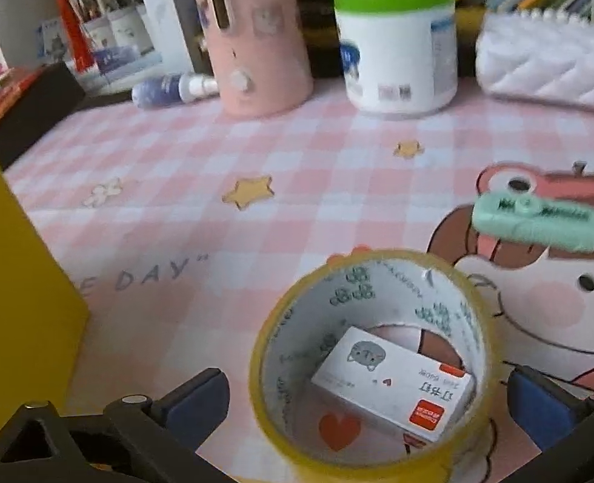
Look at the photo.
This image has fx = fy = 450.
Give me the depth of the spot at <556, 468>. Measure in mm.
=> 60 mm.
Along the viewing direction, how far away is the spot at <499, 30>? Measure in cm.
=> 30.2 cm.
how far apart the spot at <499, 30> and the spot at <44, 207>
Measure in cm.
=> 41.3 cm.
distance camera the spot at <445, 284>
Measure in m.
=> 0.157 m.
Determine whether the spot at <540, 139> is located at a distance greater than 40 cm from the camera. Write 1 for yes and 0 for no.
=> 0
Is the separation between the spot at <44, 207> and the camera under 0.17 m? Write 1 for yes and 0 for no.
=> 0
